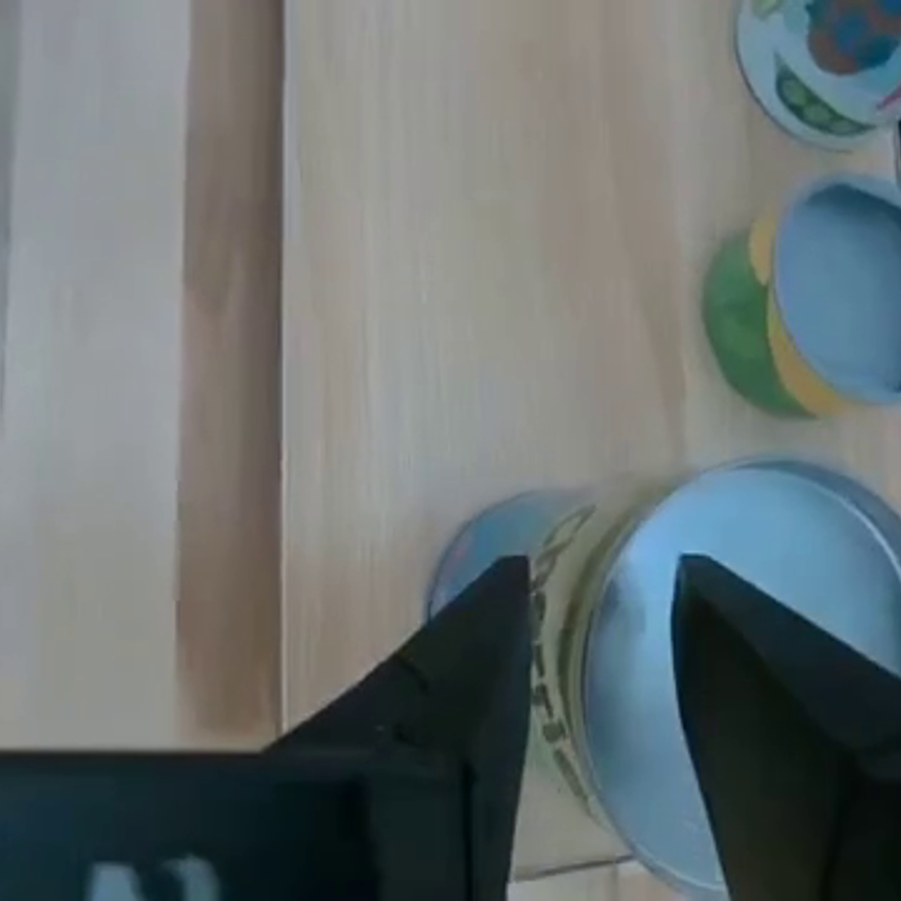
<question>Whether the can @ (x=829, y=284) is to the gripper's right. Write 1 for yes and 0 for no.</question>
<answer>1</answer>
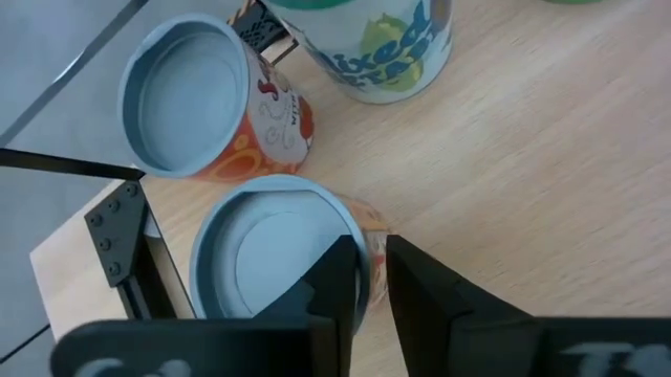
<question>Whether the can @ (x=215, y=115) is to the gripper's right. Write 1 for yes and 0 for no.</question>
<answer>0</answer>
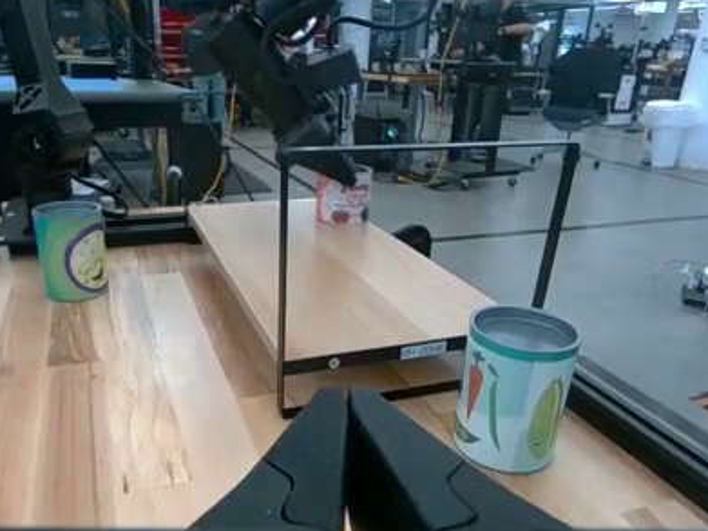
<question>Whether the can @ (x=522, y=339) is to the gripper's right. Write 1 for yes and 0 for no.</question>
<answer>1</answer>
